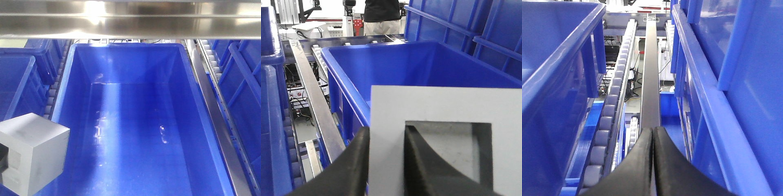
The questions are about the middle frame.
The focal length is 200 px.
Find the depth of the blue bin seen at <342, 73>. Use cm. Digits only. 37.2
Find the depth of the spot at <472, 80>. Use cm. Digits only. 51.0
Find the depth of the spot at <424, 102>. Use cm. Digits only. 12.0
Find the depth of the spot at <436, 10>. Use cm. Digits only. 85.3
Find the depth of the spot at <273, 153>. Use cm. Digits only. 22.0
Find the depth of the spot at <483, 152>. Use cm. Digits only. 12.3
